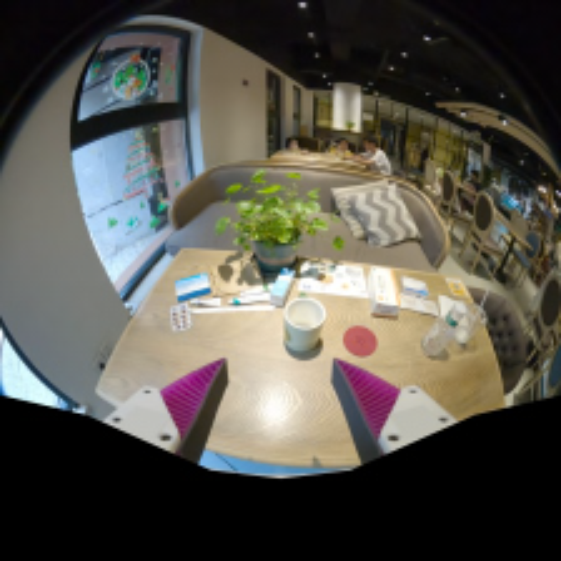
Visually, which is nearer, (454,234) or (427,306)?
(427,306)

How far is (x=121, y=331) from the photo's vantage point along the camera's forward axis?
2.999 ft

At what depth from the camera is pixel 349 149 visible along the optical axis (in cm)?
332.0

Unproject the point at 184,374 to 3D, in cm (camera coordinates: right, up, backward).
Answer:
(-21.6, -21.2, -42.3)

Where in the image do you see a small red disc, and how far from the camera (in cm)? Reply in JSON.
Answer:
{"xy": [359, 339], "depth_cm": 50.1}

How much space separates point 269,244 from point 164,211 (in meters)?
1.240

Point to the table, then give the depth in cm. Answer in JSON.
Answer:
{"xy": [264, 414], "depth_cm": 36.7}

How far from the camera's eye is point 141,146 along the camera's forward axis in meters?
0.974

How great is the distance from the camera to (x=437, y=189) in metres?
2.670

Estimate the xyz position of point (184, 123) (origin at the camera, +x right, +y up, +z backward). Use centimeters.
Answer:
(-78.6, 126.6, -129.8)

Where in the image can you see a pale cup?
(304, 321)

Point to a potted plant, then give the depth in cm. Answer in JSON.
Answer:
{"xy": [271, 221], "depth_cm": 56.5}

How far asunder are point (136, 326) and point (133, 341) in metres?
0.052

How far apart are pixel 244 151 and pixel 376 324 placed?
255.9cm

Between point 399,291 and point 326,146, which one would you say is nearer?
point 399,291

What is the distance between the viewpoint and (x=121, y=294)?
3.527 feet

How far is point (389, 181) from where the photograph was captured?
51.23 inches

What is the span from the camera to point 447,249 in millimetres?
1001

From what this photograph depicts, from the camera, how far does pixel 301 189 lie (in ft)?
4.842

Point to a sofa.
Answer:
(319, 239)

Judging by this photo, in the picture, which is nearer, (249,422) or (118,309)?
(249,422)

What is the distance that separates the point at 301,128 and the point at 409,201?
4942 mm
